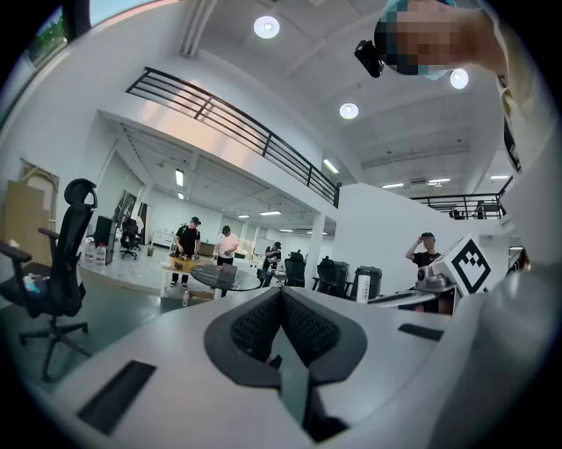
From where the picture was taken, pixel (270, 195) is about 373.7 cm away.
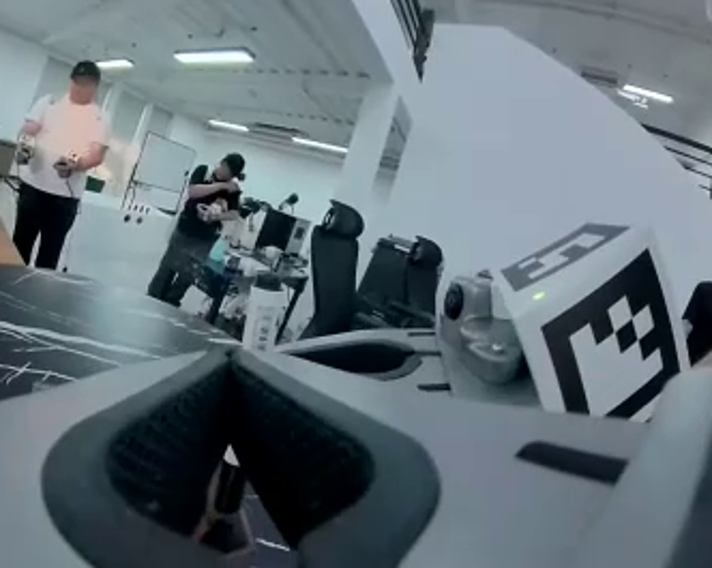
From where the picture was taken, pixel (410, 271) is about 199.3 cm away.
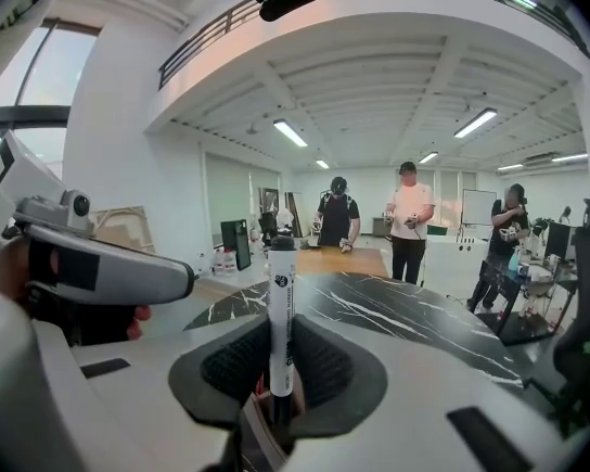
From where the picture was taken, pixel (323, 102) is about 209.6 cm away.
